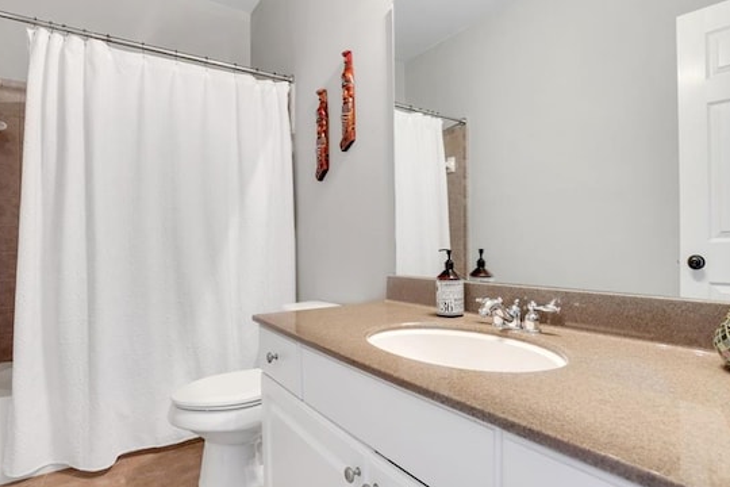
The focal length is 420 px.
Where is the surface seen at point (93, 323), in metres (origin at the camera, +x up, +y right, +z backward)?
(-0.37, -1.23, -1.90)

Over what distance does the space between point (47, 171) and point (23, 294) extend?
531 mm

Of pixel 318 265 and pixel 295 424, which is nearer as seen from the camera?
pixel 295 424

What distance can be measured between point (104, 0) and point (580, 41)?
2.82m

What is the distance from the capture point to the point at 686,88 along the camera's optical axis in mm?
847

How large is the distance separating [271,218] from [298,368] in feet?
4.41

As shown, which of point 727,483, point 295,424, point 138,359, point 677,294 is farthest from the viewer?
point 138,359

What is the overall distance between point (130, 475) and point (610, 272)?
6.84 ft

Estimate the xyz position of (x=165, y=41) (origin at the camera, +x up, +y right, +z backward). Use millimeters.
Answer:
(1318, -1302, -2794)

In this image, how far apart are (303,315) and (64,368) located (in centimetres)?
126

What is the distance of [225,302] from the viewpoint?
7.19ft

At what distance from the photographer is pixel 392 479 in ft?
2.49

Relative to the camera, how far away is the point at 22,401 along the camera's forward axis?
1728mm

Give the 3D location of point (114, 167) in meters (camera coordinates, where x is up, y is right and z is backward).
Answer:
(0.35, -1.17, -1.98)

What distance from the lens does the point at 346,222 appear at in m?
1.95

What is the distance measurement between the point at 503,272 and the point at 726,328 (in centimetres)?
60

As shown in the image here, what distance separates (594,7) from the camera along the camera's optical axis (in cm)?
101

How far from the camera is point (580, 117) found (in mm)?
1028

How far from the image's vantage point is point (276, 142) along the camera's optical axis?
92.6 inches

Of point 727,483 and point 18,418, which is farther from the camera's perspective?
point 18,418

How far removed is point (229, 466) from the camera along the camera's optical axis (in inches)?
66.7

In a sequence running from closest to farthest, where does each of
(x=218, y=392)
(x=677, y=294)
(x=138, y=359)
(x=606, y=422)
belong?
(x=606, y=422), (x=677, y=294), (x=218, y=392), (x=138, y=359)
